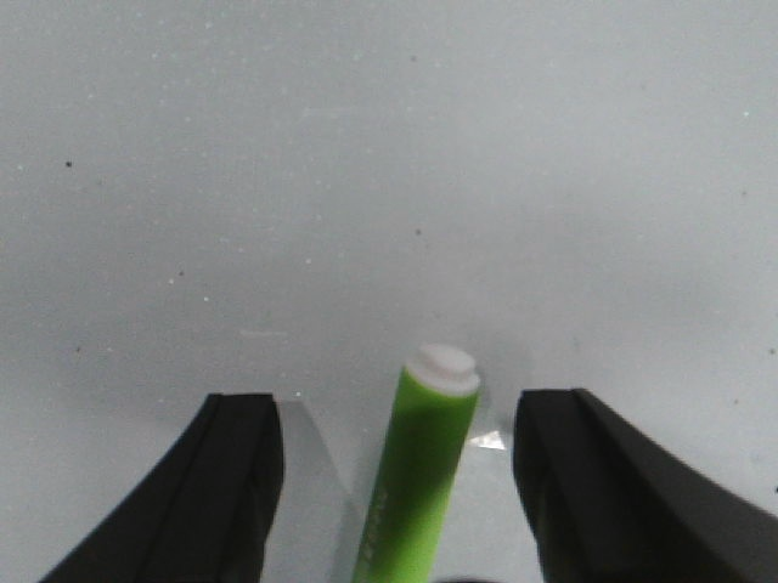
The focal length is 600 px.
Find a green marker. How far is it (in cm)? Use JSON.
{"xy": [419, 486], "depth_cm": 11.8}
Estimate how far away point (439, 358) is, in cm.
11.9
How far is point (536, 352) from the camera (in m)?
0.13
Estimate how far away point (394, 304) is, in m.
0.12
